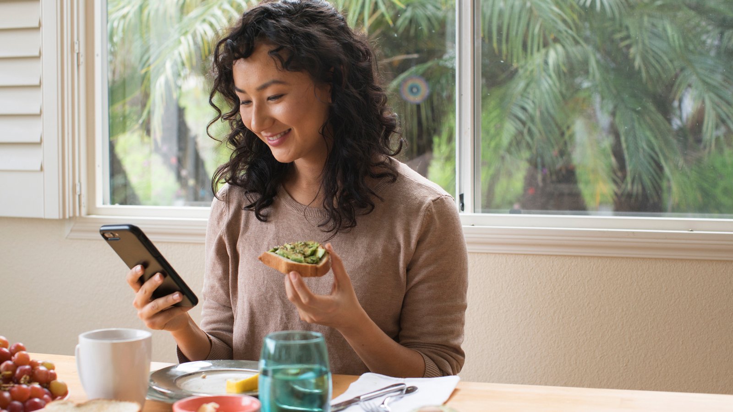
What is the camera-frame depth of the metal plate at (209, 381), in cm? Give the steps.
Opposite edges: (149, 387), (258, 369)
True size parallel to the image plane ≈ 18.3 cm
Apparent size = √((258 - 149)² + (387 - 369)²) = 110 px
Focal length ≈ 650 px
Distance from the camera = focal length × true size / apparent size = 650 × 18.3 / 110 = 108.1 cm
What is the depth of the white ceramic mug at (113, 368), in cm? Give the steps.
Opposite edges: (113, 328), (113, 400)
True size parallel to the image plane ≈ 9.7 cm
Apparent size = 400 - 328 = 72 px
Distance from the camera = focal length × true size / apparent size = 650 × 9.7 / 72 = 87.6 cm
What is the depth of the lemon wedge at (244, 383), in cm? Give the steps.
Opposite edges: (225, 388), (258, 381)
True size parallel to the image plane ≈ 5.0 cm
Apparent size = √((258 - 225)² + (388 - 381)²) = 34 px
Distance from the camera = focal length × true size / apparent size = 650 × 5.0 / 34 = 95.6 cm
